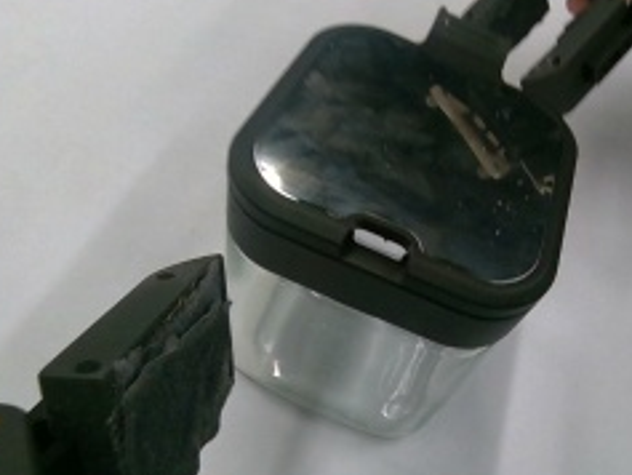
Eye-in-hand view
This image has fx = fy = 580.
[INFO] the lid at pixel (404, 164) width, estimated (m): 0.072
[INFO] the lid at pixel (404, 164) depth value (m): 0.128
